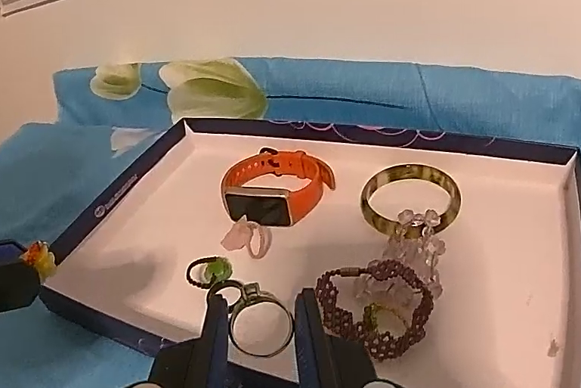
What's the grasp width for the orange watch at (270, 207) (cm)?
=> 7 centimeters
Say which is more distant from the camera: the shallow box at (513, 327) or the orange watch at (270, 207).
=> the orange watch
